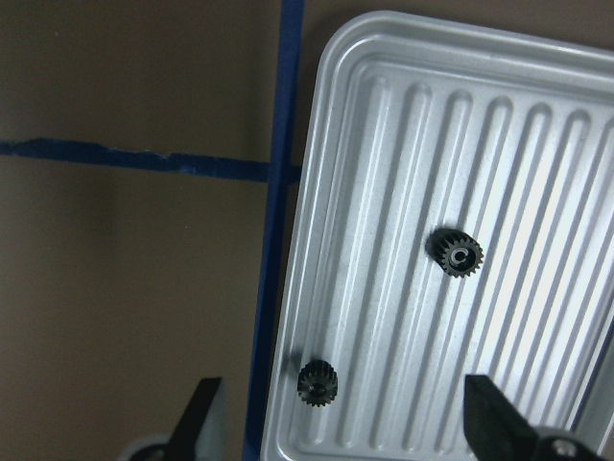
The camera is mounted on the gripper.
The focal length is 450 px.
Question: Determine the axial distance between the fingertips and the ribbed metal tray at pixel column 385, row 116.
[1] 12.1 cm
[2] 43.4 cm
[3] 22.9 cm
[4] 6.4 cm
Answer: 4

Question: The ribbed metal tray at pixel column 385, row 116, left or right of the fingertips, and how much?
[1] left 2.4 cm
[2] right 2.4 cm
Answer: 2

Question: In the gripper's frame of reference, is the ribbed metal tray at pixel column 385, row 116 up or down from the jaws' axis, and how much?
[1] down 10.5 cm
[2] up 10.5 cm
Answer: 2

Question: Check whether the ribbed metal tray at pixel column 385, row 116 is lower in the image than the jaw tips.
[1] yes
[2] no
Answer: 2

